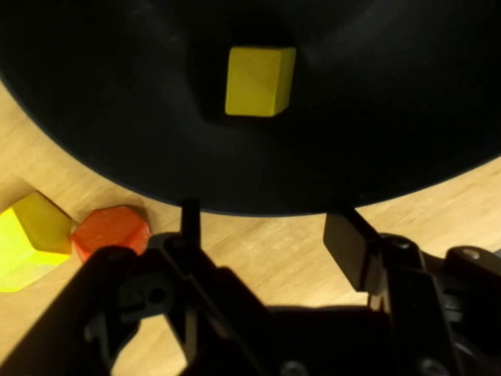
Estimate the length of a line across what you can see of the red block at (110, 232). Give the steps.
True size ≈ 4.1 cm
Edge pixels: (70, 238), (148, 227)
Apparent size = √((148 - 70)² + (238 - 227)²) = 79 px
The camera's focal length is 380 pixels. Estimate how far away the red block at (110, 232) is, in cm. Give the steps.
Distance = focal length × true size / apparent size = 380 × 4.1 / 79 = 19.7 cm
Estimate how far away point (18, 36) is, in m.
0.123
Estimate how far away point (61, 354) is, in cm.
7.9
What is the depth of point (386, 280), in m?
0.098
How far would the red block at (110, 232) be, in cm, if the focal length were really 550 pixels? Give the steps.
Distance = focal length × true size / apparent size = 550 × 4.1 / 79 = 28.5 cm
